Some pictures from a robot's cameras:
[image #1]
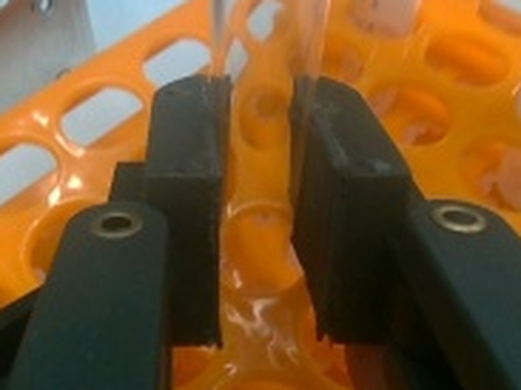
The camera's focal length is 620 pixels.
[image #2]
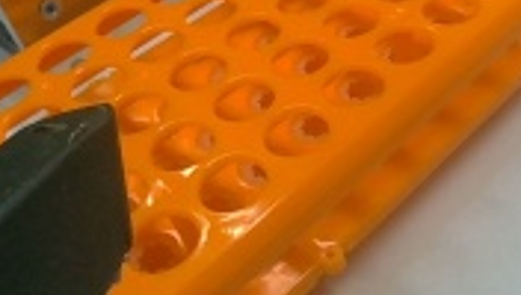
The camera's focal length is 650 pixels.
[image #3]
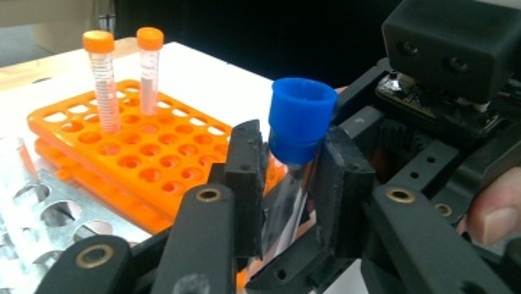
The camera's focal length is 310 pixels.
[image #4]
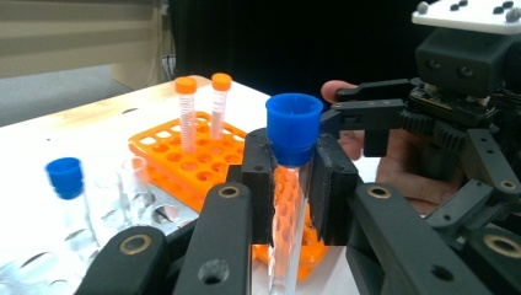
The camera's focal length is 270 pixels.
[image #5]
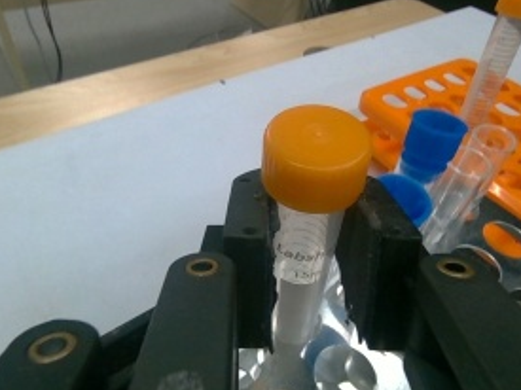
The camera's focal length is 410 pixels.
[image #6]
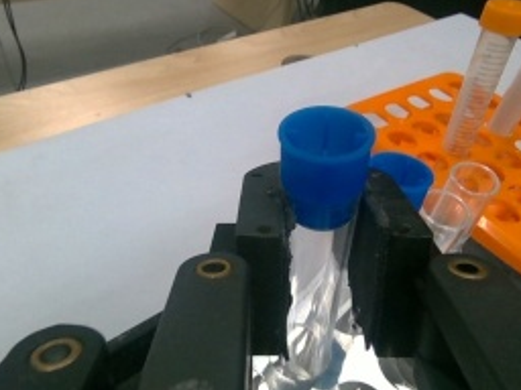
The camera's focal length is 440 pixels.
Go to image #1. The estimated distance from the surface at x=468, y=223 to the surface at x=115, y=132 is 7.6 centimeters.
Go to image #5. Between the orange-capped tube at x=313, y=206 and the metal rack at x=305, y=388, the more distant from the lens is the metal rack.
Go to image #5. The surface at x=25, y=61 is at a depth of 140.8 centimeters.
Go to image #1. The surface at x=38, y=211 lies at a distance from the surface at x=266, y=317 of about 5.0 centimeters.
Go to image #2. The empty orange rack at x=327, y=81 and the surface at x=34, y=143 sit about 11.3 centimeters from each other.
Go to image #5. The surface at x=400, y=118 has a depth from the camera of 26.4 centimeters.
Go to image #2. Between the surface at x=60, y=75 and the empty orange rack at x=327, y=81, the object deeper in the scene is the surface at x=60, y=75.
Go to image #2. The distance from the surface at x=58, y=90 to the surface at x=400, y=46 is 10.8 centimeters.
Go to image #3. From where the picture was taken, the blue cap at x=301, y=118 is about 8.3 centimeters away.
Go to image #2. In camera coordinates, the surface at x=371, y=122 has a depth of 17.1 centimeters.
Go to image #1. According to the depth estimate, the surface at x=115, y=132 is 12.6 centimeters from the camera.
